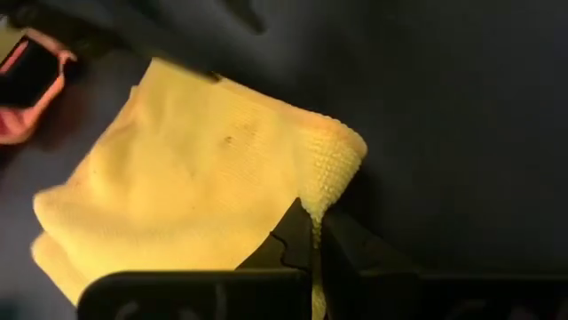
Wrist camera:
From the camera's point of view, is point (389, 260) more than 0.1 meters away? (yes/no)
No

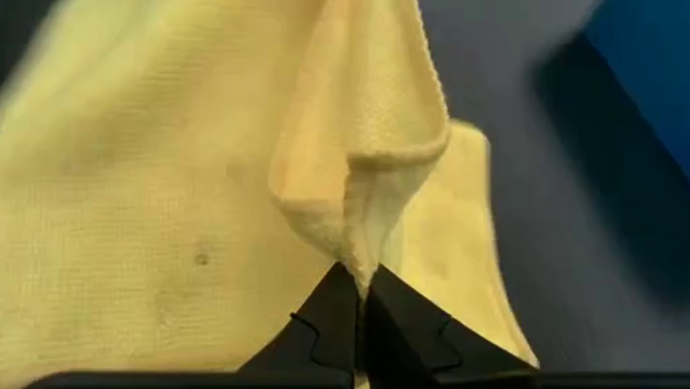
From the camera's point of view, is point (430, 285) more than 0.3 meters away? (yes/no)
No

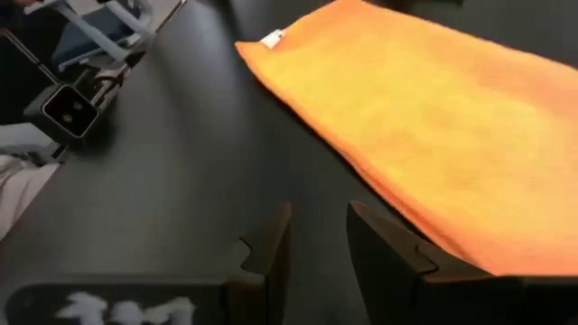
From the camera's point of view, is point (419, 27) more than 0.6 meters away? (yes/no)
No

